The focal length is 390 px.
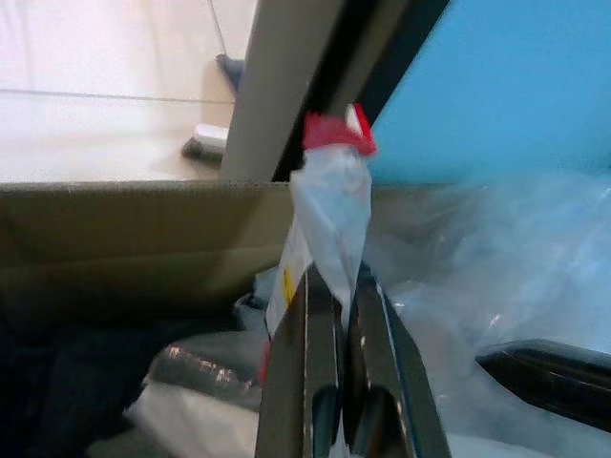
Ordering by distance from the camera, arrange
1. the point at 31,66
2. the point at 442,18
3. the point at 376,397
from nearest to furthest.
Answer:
the point at 376,397 < the point at 442,18 < the point at 31,66

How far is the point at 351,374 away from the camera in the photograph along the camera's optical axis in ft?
0.235

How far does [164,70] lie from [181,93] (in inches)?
3.14

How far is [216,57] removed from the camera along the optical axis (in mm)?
940

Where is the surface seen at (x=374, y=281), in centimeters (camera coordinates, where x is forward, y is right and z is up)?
(8.1, 1.4, -1.1)

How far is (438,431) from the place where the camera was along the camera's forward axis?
62 millimetres

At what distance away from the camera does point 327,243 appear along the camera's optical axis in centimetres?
8.1

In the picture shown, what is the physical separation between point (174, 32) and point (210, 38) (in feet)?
0.286

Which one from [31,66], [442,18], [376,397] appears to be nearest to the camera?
[376,397]

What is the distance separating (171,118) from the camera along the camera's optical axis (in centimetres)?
81.7

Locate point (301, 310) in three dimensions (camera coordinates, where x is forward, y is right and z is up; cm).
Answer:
(7.6, -0.2, -1.6)

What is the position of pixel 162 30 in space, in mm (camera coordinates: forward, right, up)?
(945, -360, 484)

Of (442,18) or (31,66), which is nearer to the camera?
(442,18)

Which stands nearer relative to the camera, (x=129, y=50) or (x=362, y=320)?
(x=362, y=320)

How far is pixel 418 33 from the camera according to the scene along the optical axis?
0.217m

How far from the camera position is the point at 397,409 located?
62mm

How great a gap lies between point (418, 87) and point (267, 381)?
0.228m

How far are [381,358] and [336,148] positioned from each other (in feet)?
0.151

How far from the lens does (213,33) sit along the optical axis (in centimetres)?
99.6

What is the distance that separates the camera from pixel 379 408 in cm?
6.6

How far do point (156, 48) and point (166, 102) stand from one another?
0.573 feet

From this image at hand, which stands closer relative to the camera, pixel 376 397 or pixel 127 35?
pixel 376 397

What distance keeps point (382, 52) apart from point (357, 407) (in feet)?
0.677
